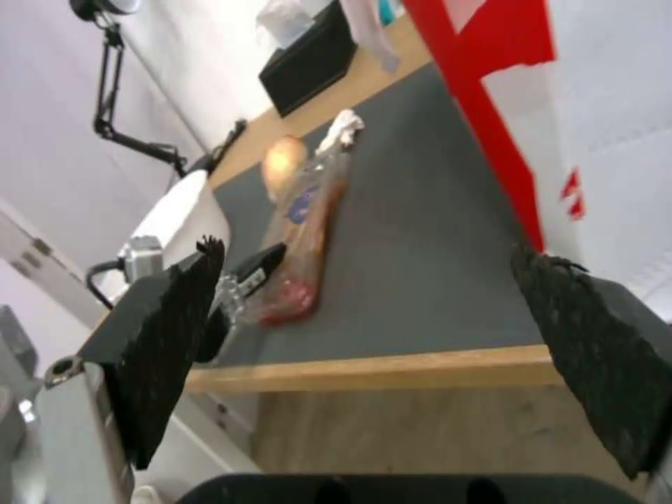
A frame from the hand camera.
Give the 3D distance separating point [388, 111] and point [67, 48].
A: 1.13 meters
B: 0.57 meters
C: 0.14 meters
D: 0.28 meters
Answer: A
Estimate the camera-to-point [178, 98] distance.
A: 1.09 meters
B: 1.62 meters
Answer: A
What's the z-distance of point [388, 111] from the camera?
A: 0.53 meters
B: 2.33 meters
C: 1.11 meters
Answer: A
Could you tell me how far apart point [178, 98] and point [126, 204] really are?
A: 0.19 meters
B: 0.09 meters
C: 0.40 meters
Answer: C
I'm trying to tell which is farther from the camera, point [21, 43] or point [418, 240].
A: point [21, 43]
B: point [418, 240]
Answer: A
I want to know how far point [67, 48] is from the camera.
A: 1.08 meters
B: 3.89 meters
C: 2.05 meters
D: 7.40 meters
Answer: A
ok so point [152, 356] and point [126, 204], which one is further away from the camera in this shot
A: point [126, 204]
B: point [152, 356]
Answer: A
